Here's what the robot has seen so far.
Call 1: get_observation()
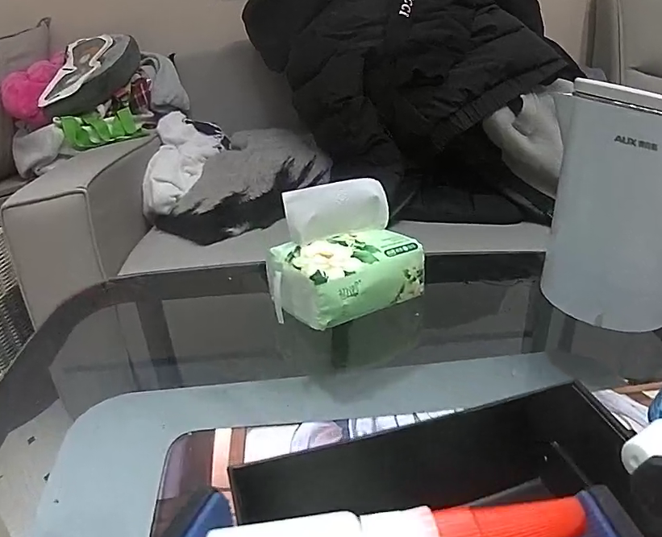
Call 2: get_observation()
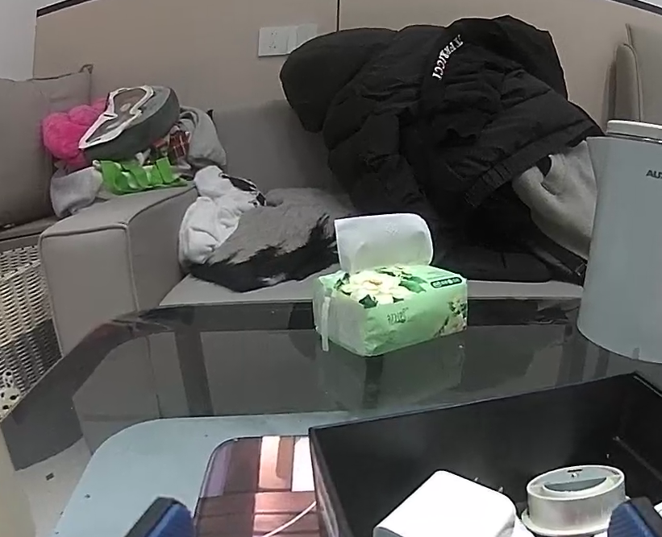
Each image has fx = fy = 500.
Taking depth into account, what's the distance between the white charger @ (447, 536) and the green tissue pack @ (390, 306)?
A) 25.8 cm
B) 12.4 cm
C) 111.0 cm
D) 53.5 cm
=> A
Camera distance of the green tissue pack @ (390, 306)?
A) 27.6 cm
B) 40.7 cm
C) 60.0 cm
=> B
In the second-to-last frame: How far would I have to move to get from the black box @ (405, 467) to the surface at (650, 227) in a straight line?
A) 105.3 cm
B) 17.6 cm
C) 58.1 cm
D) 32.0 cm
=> D
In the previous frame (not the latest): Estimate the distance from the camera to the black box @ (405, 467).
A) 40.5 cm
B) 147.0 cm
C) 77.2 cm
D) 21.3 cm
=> D
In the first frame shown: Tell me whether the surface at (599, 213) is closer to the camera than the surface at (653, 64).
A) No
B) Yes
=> B
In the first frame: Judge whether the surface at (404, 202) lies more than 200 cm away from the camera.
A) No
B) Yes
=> A
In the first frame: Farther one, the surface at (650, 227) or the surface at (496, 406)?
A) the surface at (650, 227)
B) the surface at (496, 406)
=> A
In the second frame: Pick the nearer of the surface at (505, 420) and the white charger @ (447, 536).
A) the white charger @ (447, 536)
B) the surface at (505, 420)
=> A
